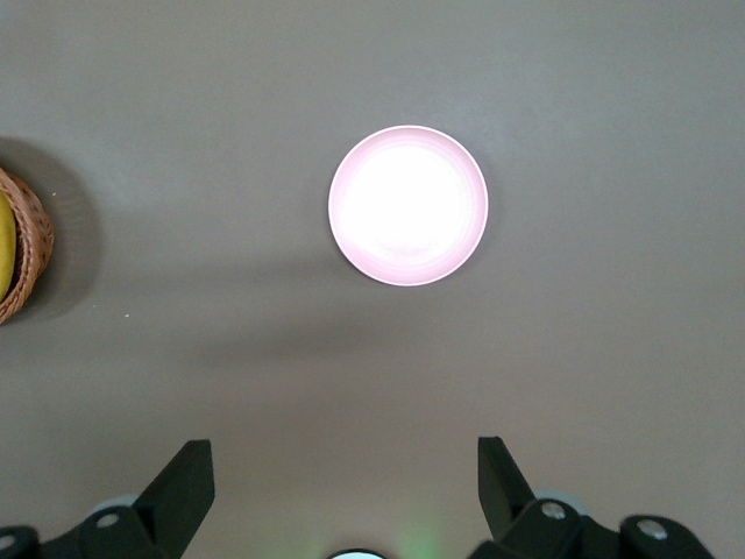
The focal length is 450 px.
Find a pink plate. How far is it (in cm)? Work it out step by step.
Position in the image: (408, 198)
Opposite edges: (328, 206), (487, 206)
Size in the image = 487 - 328 = 159 px
Physical size ~ 19.7 cm
Distance from the camera = focal length * physical size / size in the image = 450 * 19.7 / 159 = 55.8 cm
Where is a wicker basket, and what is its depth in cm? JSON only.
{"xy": [35, 233], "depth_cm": 54.3}
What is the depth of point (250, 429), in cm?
64.8
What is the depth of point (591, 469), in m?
0.639
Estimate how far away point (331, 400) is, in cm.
63.4
